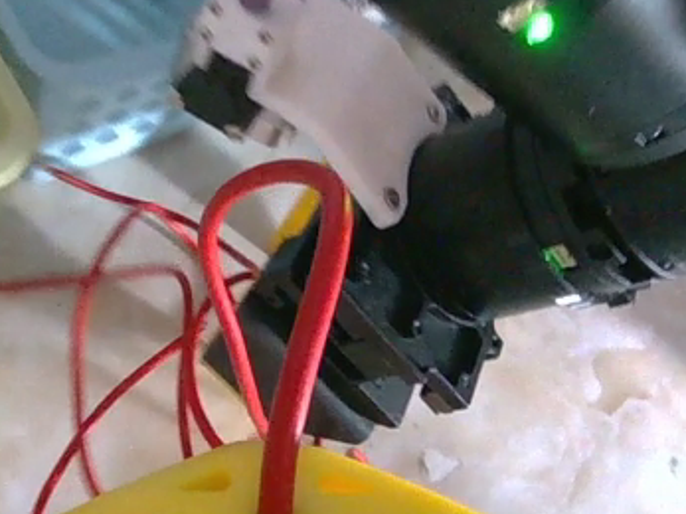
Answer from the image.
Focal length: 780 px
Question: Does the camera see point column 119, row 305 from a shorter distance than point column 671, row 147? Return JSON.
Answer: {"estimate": false}

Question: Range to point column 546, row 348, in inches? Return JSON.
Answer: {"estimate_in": 14.2}

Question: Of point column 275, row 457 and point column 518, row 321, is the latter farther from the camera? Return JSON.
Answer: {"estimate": true}

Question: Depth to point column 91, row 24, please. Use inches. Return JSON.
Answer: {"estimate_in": 12.6}

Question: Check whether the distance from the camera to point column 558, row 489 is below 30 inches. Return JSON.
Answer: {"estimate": true}

